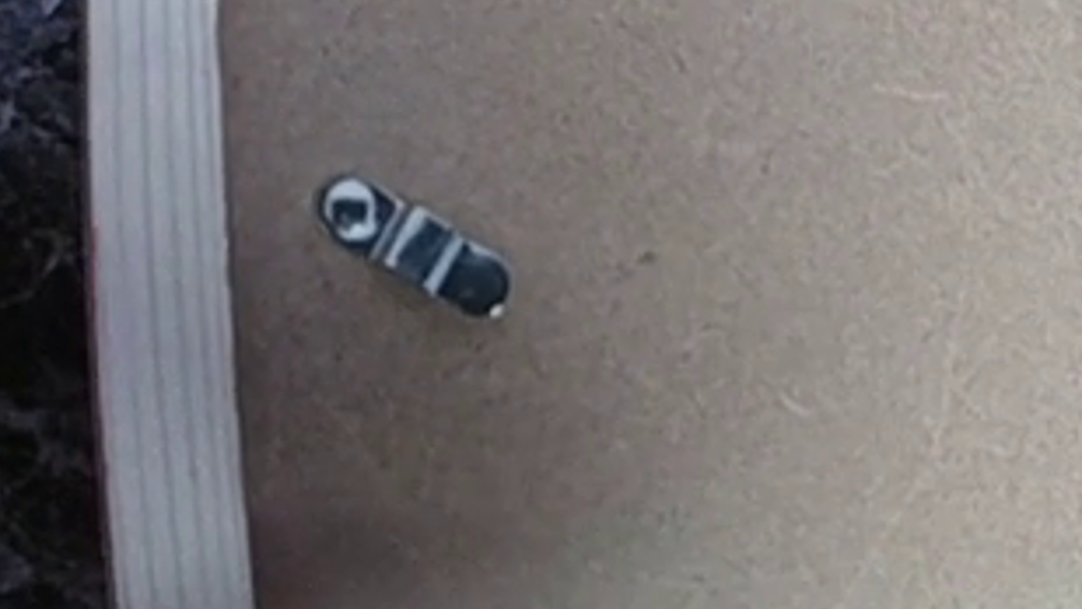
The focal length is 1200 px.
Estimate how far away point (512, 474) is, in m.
0.145
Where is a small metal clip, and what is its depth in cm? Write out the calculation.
Pixel: (386, 229)
Edges: (319, 193), (506, 295)
Apparent size = √((506 - 319)² + (295 - 193)²) = 213 px
Real size ≈ 2.6 cm
Distance = focal length · real size / apparent size = 1200 · 2.6 / 213 = 14.6 cm
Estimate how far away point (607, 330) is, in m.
0.151
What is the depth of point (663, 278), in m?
0.154
